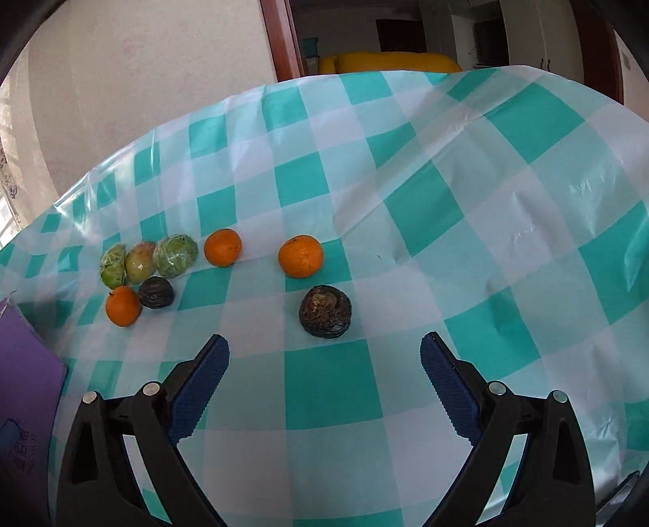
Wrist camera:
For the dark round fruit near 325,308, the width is 35 millimetres.
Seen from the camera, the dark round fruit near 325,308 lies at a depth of 164 millimetres.
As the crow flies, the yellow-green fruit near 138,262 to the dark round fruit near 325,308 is 257 millimetres.
